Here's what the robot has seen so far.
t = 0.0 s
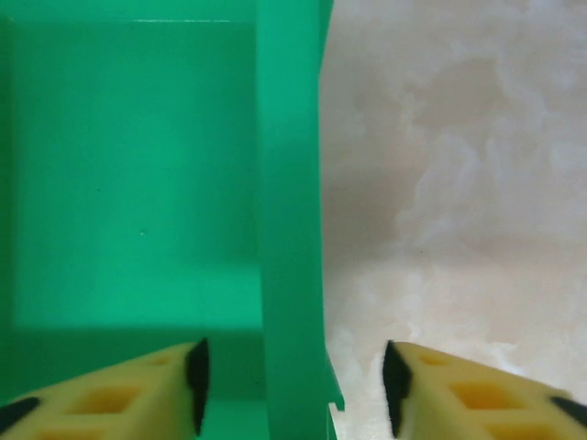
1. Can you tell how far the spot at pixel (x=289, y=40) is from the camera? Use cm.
5.4
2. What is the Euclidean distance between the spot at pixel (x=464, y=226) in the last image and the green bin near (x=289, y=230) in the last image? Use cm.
10.4
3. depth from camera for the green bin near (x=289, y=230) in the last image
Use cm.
5.7
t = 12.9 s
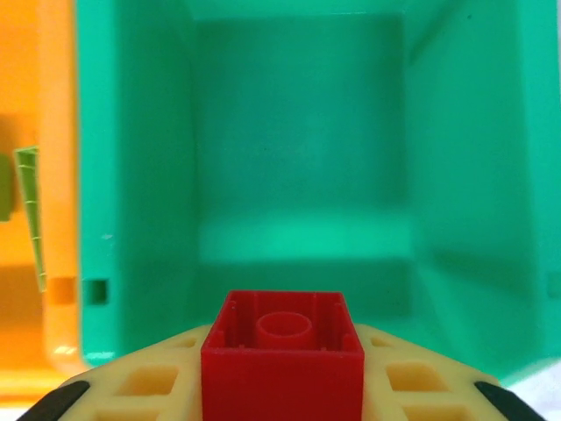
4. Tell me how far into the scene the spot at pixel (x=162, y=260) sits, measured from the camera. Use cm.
11.3
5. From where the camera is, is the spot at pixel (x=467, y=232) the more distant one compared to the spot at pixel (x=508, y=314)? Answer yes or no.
yes
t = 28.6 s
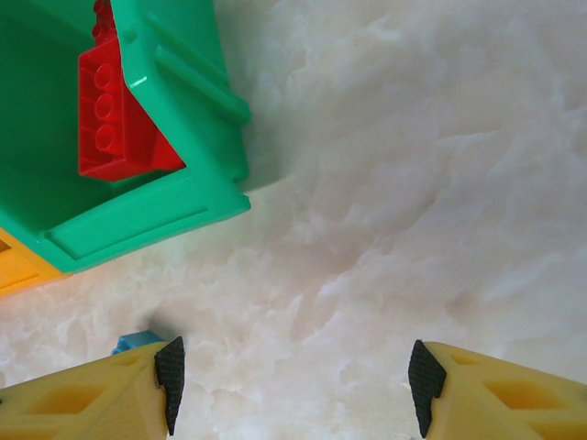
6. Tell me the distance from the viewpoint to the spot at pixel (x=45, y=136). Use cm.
19.8
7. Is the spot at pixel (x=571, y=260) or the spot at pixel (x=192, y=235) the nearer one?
spot at pixel (x=571, y=260)
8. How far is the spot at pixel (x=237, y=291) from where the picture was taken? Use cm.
18.6
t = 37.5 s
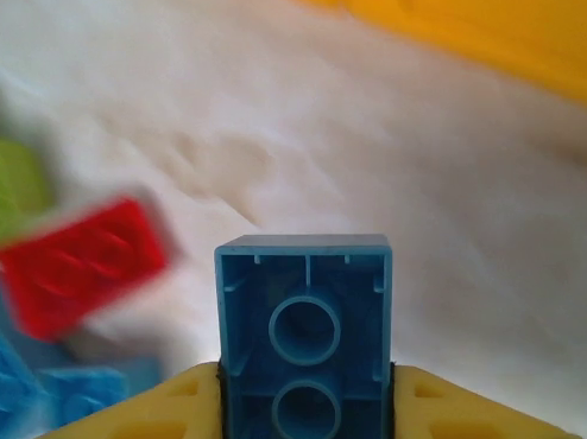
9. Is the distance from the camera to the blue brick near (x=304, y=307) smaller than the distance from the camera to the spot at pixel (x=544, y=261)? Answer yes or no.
yes
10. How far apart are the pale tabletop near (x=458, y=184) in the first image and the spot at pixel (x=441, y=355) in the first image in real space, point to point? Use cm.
7.8
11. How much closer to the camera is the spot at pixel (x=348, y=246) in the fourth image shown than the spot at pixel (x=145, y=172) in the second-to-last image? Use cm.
9.6
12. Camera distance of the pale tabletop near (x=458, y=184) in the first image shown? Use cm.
13.6
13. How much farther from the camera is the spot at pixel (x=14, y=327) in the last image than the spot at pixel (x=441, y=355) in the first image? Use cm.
9.6
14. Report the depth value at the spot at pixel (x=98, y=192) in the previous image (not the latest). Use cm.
21.9
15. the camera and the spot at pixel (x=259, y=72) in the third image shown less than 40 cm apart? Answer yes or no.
yes
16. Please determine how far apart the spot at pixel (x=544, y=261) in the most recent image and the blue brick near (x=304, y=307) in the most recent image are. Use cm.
8.1
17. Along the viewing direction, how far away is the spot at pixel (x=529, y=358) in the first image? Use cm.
13.8
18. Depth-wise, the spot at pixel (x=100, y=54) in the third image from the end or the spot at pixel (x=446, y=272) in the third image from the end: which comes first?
spot at pixel (x=100, y=54) in the third image from the end
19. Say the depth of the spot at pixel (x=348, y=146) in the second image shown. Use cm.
16.0
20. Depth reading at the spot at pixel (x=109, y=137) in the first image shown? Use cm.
13.2
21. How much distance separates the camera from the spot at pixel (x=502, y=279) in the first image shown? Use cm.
13.8
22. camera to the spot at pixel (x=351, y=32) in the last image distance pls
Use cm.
15.2
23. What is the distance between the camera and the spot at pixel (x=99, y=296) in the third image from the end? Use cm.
8.4
